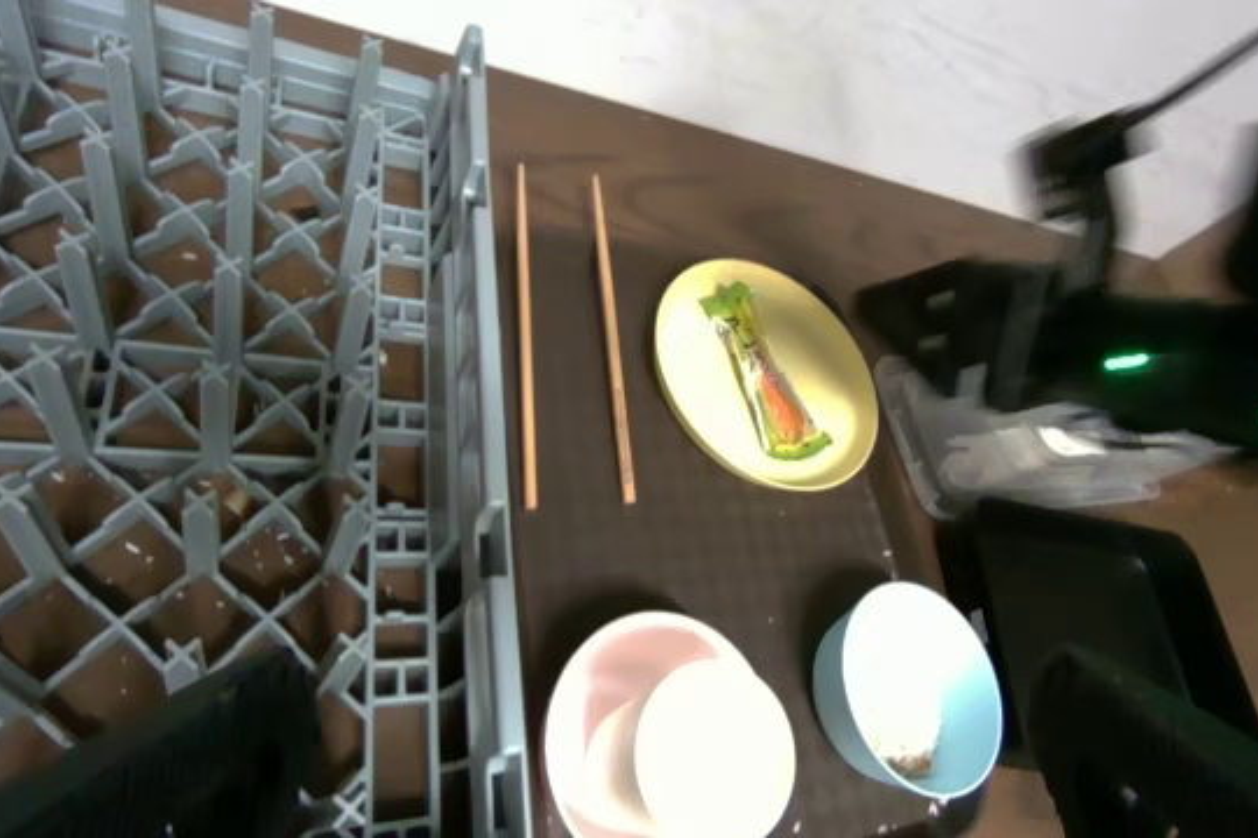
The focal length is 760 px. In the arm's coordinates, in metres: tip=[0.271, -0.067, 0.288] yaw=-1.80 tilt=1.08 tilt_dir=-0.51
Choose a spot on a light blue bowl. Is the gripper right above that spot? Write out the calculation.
Light blue bowl: at (907, 631)
Spot straight below the gripper: (348, 816)
Offset right in the picture ≈ 0.313 m
Offset up in the picture ≈ 0.117 m
Picture right, in the arm's axes = (cos(yaw), sin(yaw)) = (cos(-1.80), sin(-1.80)) = (-0.227, -0.974)
Picture up, in the arm's axes = (-sin(yaw), cos(yaw)) = (0.974, -0.227)
Move = offset right × picture right + offset up × picture up = 0.313 × (-0.227, -0.974) + 0.117 × (0.974, -0.227) = (0.043, -0.331) m
Target = tip + move = (0.271, -0.067) + (0.043, -0.331) = (0.314, -0.398) m
Length of the move = √(0.043² + (-0.331)²) = 0.334 m
Lined up (within 0.02 m)? 0.334 ≥ 0.02, so no
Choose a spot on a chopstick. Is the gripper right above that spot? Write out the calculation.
Chopstick: at (602, 243)
Spot straight below the gripper: (348, 816)
Offset right in the picture ≈ 0.089 m
Offset up in the picture ≈ 0.352 m
Picture right, in the arm's axes = (cos(yaw), sin(yaw)) = (cos(-1.80), sin(-1.80)) = (-0.227, -0.974)
Picture up, in the arm's axes = (-sin(yaw), cos(yaw)) = (0.974, -0.227)
Move = offset right × picture right + offset up × picture up = 0.089 × (-0.227, -0.974) + 0.352 × (0.974, -0.227) = (0.323, -0.167) m
Target = tip + move = (0.271, -0.067) + (0.323, -0.167) = (0.594, -0.234) m
Length of the move = √(0.323² + (-0.167)²) = 0.364 m
Lined up (within 0.02 m)? 0.364 ≥ 0.02, so no
